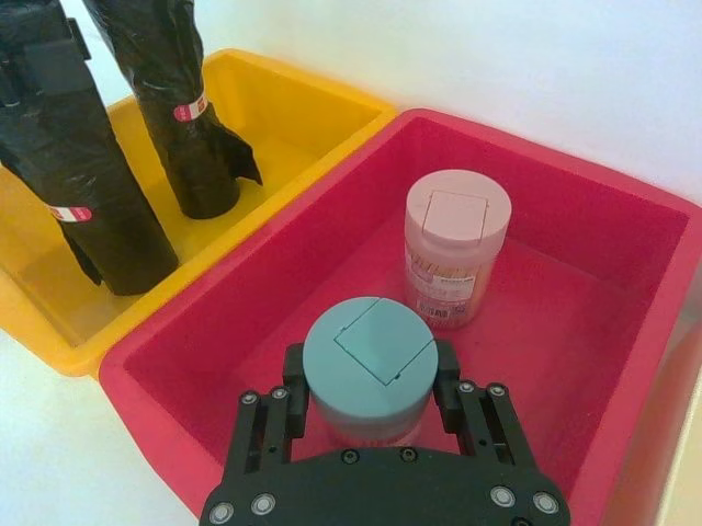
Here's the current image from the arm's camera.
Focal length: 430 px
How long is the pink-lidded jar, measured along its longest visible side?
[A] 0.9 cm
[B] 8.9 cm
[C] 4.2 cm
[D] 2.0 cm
[B] 8.9 cm
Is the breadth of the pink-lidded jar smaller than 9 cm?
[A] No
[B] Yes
[B] Yes
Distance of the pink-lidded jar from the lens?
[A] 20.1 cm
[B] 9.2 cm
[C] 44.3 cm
[A] 20.1 cm
